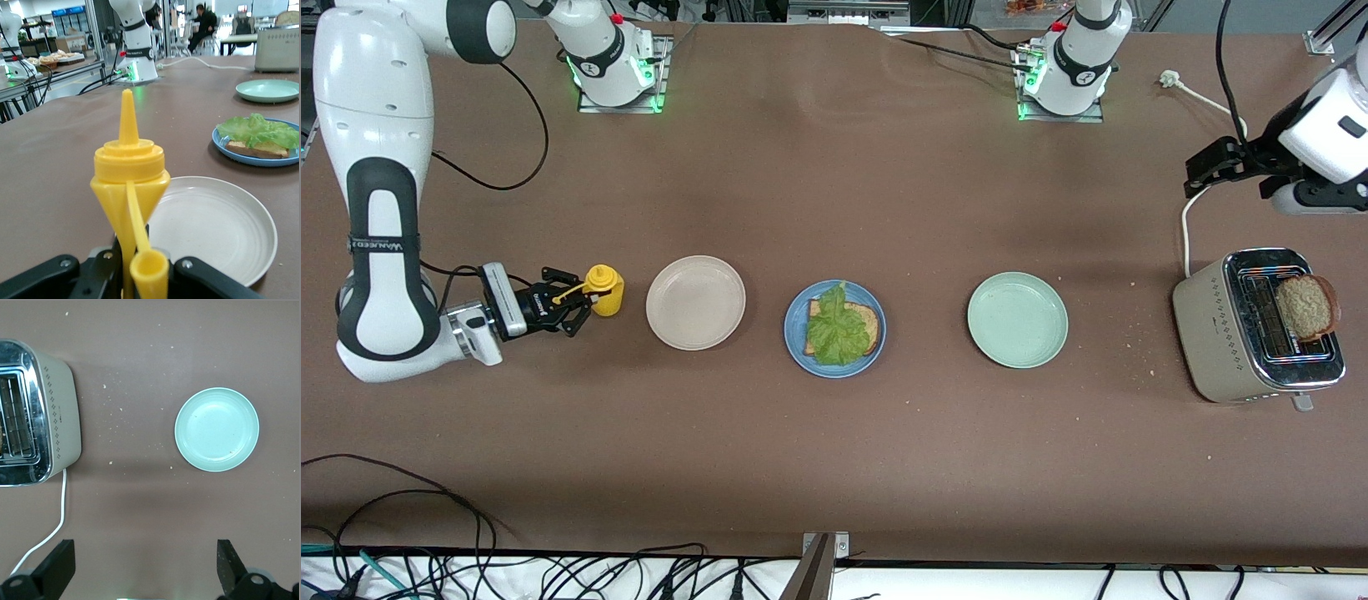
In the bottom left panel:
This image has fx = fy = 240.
How far left or right should I steer the arm to line up with the toaster at pixel (54, 420) (cm)? Just the number. Count right as positive.
=> -18.4
Along the approach direction, how far must the gripper still advance to reach the toaster at pixel (54, 420) (cm)? Just the number.
=> 27.9
